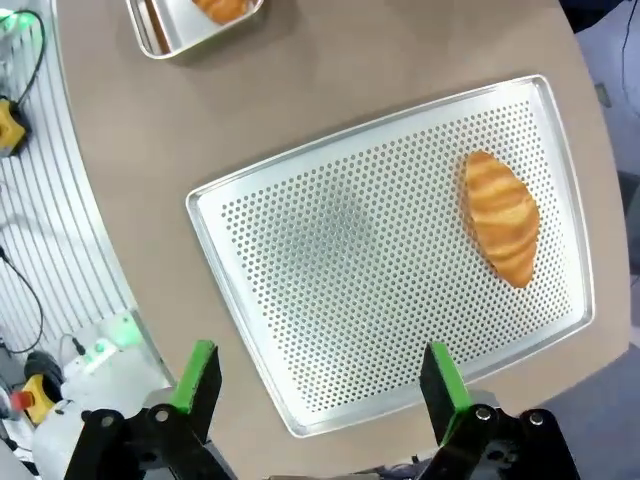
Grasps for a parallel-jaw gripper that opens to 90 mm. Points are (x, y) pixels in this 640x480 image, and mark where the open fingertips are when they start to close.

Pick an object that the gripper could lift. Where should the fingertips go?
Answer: [[462, 225], [535, 196]]

